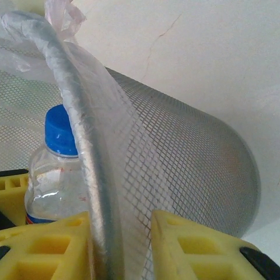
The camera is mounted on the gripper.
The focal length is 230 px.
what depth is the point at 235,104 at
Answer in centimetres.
31.2 centimetres
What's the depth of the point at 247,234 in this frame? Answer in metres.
0.298 metres
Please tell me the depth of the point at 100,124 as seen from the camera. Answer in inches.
2.8 inches
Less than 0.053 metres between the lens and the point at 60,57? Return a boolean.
false
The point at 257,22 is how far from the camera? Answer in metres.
0.297 metres
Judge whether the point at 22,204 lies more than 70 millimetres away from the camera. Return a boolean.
true
